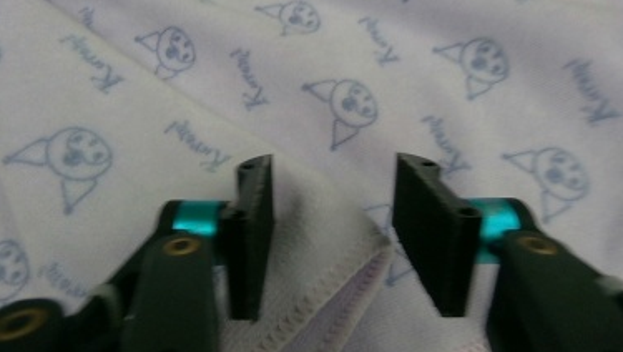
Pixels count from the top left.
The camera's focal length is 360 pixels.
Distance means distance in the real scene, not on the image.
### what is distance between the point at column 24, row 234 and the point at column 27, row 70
Close to 7.9 cm.

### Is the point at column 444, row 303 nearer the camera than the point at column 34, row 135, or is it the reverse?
The point at column 444, row 303, by the look of it.

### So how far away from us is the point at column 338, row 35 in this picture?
Around 16.0 cm.

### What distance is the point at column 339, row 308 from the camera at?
Roughly 10.6 cm from the viewpoint.

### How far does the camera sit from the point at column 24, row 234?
That's 12.4 cm.

